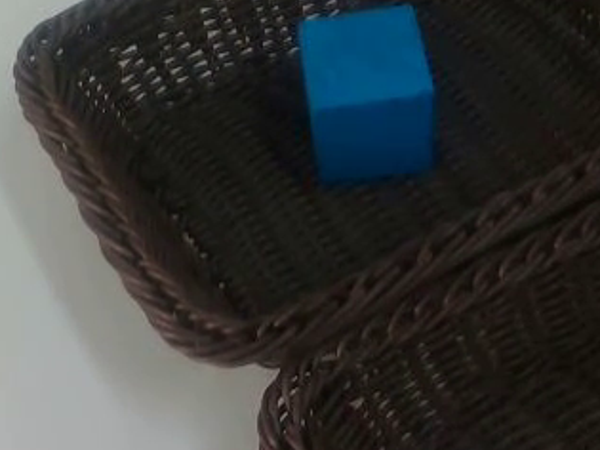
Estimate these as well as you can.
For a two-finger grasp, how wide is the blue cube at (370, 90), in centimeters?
roughly 5.0 cm
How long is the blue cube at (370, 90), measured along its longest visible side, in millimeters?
roughly 71 mm
